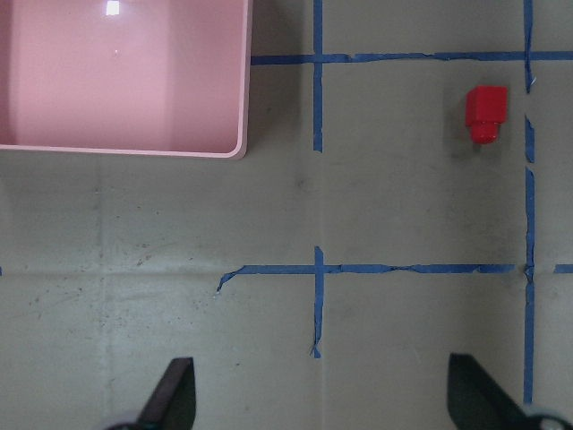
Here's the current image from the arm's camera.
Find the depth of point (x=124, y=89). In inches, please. Approximately 18.8 inches.
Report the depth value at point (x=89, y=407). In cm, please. I'd estimate 48.8 centimeters.
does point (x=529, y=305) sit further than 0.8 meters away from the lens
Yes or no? no
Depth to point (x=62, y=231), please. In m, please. Depth: 0.485 meters.
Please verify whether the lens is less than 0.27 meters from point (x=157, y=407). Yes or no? yes
